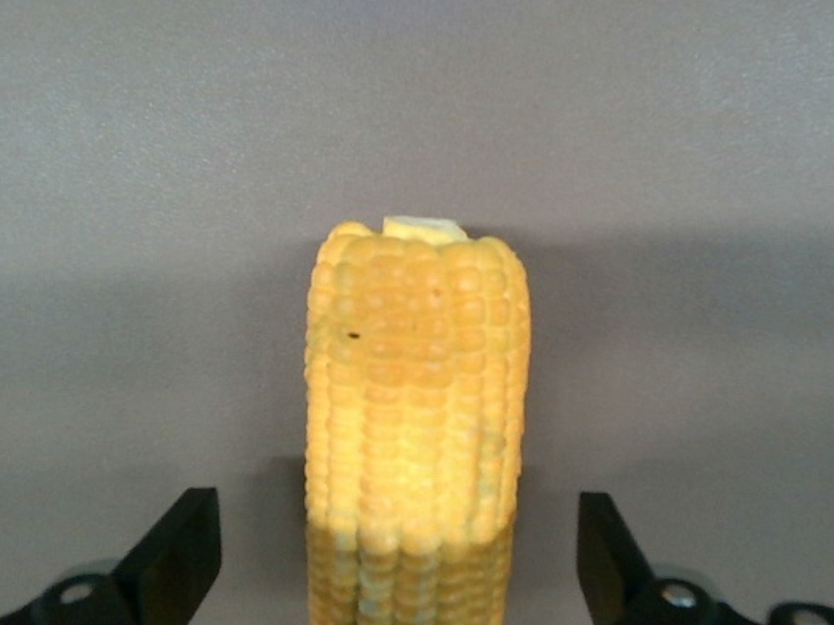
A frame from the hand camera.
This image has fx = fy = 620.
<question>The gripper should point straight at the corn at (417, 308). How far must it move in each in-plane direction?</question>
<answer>Move 0.5cm to the right and 5.9cm up.</answer>
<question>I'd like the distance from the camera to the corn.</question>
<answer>Around 12.1cm.</answer>
